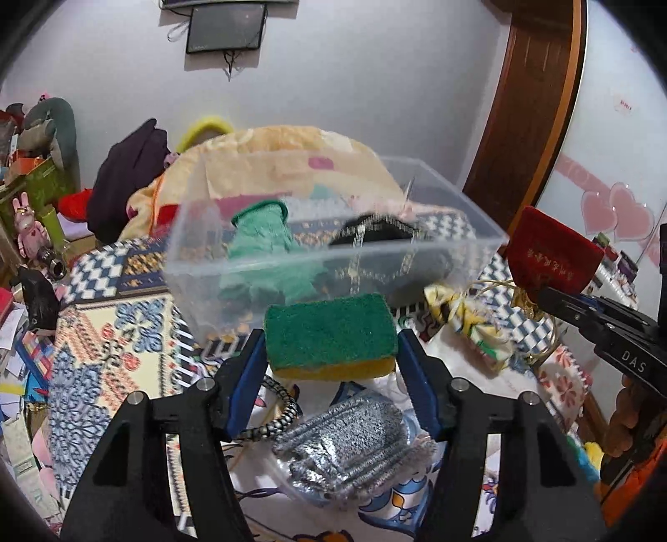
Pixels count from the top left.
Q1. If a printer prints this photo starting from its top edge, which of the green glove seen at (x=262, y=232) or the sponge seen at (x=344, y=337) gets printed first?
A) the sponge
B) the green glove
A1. B)

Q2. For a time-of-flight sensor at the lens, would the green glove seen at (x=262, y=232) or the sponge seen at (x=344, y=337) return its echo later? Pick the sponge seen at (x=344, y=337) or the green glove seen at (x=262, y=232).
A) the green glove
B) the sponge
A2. A)

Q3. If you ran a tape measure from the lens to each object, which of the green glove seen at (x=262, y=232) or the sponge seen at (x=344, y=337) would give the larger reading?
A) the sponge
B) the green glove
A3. B)

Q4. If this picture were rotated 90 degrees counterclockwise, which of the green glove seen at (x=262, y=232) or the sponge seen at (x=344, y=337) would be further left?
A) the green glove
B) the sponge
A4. A)

